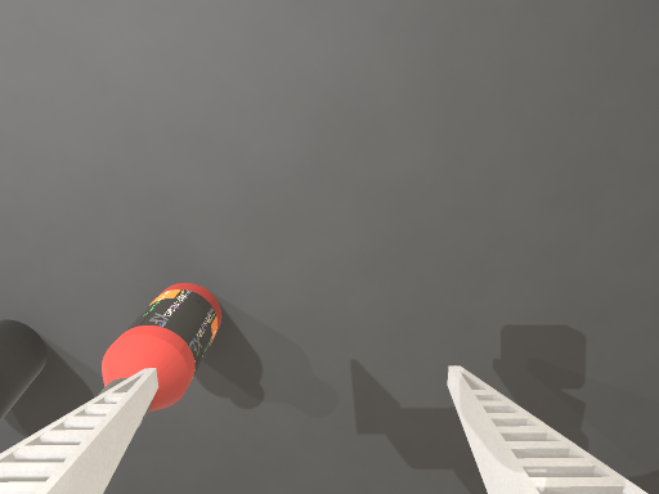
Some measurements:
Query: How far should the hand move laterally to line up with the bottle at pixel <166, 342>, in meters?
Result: Maybe 0.097 meters left.
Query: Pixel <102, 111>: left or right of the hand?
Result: It's left for pixel <102, 111>.
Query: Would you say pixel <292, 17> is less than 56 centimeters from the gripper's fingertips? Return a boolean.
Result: true
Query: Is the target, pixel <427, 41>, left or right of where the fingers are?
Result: From what I can see, right.
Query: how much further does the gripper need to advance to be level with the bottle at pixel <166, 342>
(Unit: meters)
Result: The bottle at pixel <166, 342>: 0.116 meters.
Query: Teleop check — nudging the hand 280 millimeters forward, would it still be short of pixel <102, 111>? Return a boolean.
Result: false
